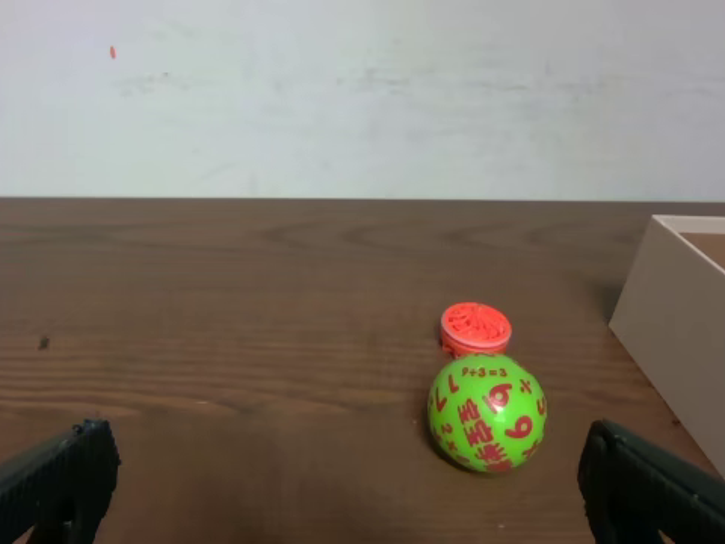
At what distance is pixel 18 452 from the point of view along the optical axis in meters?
0.282

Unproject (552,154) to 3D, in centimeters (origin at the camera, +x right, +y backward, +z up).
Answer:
(23.2, -61.1, 14.4)

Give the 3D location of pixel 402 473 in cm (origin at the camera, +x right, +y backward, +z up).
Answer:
(2.3, -28.8, -11.8)

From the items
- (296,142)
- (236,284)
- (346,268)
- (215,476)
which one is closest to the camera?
(215,476)

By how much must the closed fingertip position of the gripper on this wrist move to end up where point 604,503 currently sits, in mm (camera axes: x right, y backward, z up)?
(49, 6, -8)

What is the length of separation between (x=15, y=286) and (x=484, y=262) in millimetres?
443

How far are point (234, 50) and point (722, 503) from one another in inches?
22.01

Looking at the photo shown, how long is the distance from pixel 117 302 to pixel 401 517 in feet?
0.968

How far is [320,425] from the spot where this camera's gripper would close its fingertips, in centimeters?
23.0

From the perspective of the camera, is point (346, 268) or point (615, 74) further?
point (615, 74)

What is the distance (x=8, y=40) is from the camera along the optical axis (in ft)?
1.625

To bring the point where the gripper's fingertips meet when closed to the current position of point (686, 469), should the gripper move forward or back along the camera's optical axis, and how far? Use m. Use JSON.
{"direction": "back", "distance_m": 0.021}

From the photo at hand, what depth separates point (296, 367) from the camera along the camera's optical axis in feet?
1.172

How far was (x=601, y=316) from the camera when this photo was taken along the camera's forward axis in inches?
17.08

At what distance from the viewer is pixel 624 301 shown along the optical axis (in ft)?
1.304

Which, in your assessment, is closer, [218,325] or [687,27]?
[218,325]

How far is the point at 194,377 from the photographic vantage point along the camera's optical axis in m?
0.344

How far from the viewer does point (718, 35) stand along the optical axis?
55.3 cm

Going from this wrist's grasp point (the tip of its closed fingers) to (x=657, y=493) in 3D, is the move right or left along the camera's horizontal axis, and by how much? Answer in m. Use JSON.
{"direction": "right", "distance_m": 0.050}

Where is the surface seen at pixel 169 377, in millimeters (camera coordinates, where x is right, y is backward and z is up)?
(-137, -343, -75)

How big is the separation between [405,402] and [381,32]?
392 millimetres

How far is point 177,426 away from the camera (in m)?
0.306

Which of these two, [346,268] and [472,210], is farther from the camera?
[472,210]

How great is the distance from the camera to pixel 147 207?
0.574 m

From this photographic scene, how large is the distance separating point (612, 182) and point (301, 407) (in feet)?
1.694

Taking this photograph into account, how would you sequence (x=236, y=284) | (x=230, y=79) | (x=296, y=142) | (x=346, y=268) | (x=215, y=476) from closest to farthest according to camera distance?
(x=215, y=476) → (x=236, y=284) → (x=346, y=268) → (x=230, y=79) → (x=296, y=142)

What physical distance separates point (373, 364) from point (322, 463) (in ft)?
0.304
